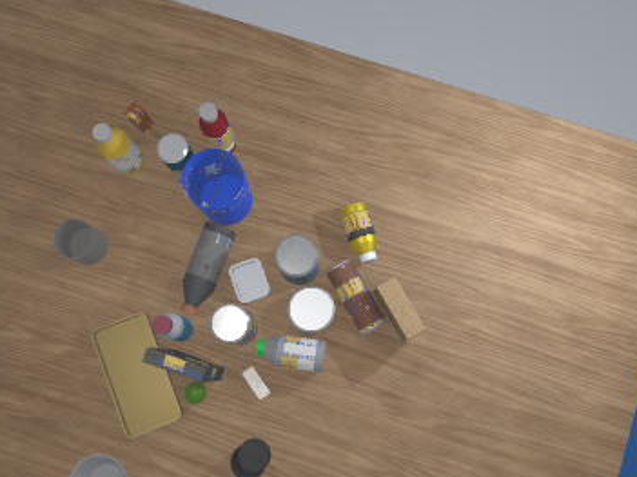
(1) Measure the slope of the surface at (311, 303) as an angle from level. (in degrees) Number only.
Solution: 0
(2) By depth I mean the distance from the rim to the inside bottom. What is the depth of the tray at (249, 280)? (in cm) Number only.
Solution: 0.8
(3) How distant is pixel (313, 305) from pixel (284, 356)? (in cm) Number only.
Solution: 10.6
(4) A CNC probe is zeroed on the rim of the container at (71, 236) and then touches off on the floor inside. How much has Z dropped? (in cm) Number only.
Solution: 6.2
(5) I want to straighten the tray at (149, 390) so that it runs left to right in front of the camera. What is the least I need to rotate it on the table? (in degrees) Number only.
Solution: 69
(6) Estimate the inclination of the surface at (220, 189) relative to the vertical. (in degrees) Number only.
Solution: 90
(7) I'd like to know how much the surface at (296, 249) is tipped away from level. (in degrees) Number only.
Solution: 0
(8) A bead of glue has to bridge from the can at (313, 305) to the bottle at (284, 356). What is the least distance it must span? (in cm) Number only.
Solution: 1.0
